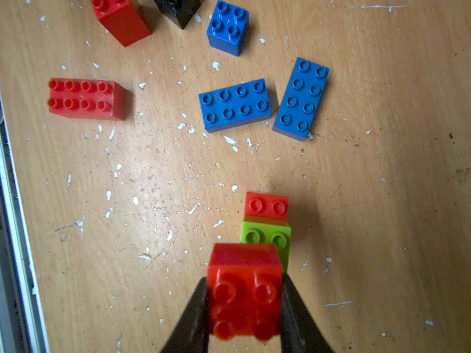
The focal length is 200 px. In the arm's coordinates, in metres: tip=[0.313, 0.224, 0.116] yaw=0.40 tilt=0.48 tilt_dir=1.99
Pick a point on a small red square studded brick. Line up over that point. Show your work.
Small red square studded brick: at (243, 293)
Spot straight below the gripper: (238, 287)
Offset right in the image: about 0.001 m
Offset up in the image: about 0.006 m, ignoring height (the point only appears below the landing spot because of the viewpoint)
Image right, in the arm's axes = (cos(yaw), sin(yaw)) = (cos(0.40), sin(0.40)) = (0.921, 0.389)
Image up, in the arm's axes = (-sin(yaw), cos(yaw)) = (-0.389, 0.921)
Move = offset right * image right + offset up * image up = 0.001 * (0.921, 0.389) + 0.006 * (-0.389, 0.921) = (-0.001, 0.006) m
Target = tip + move = (0.313, 0.224) + (-0.001, 0.006) = (0.312, 0.230) m
Length of the move = sqrt((-0.001)^2 + 0.006^2) = 0.006 m
Already lined up (within 0.02 m)? 0.006 < 0.02, so yes
